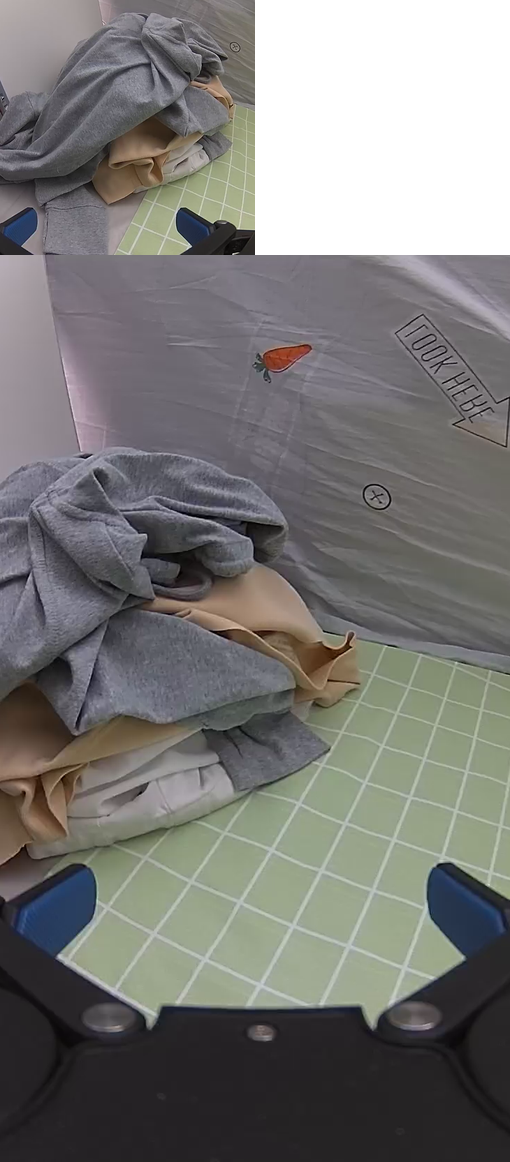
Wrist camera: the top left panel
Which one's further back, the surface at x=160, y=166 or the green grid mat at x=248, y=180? The green grid mat at x=248, y=180
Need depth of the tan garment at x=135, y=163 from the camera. 0.298 metres
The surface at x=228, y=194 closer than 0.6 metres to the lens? Yes
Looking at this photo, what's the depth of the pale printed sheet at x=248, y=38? 0.468 metres
